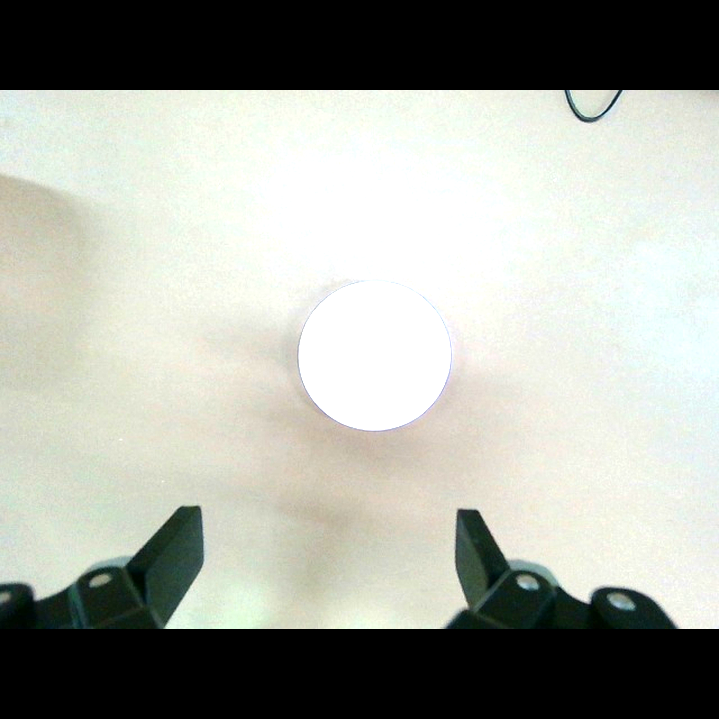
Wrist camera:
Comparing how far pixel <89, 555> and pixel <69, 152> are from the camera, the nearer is pixel <69, 152>.
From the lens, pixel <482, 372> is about 0.56m away.
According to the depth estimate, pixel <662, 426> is 0.57m from the camera.
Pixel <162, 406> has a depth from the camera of 0.57m.
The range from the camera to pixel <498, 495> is 0.59m.
